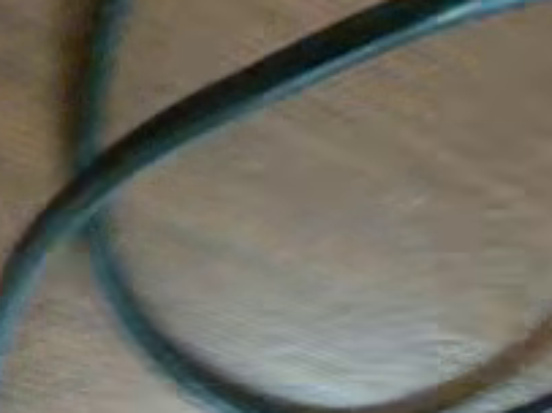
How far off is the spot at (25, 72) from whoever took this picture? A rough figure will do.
approx. 16 cm
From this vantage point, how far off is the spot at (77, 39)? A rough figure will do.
approx. 16 cm
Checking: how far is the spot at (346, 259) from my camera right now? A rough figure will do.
approx. 19 cm
